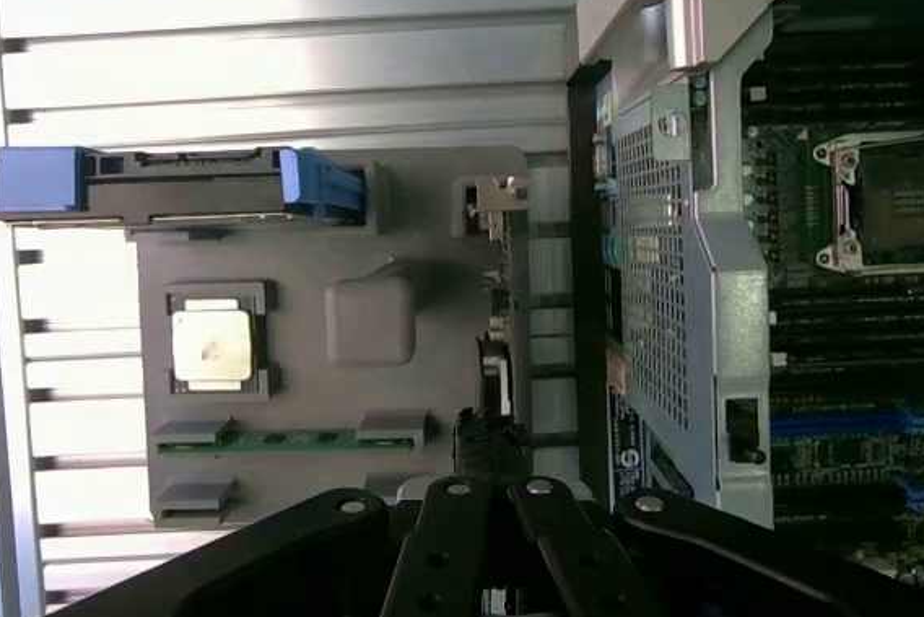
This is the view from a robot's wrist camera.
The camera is 35.9 cm above the tabletop.
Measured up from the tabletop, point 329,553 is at 26.8 cm.
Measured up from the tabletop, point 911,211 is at 1.7 cm.
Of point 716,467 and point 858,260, point 716,467 is higher.
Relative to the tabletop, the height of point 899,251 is 1.6 cm.
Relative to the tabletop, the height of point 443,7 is 0.0 cm.
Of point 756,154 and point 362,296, point 756,154 is lower.
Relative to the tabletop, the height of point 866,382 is 1.6 cm.
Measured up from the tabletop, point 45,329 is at 0.0 cm.
